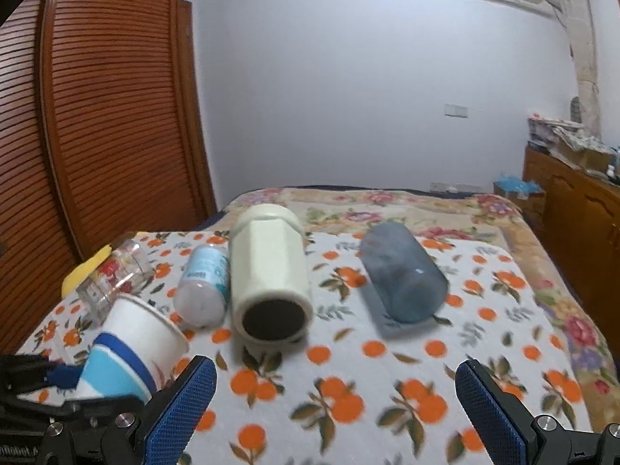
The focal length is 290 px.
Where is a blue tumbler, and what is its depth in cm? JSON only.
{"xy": [410, 285], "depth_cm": 24.6}
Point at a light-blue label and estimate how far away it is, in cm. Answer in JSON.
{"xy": [208, 264], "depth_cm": 28.6}
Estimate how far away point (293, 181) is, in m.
2.226
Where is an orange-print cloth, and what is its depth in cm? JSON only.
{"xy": [334, 453], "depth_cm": 17.3}
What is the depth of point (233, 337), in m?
0.268
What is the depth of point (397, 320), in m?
0.271
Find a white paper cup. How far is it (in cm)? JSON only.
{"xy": [135, 353], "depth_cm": 14.7}
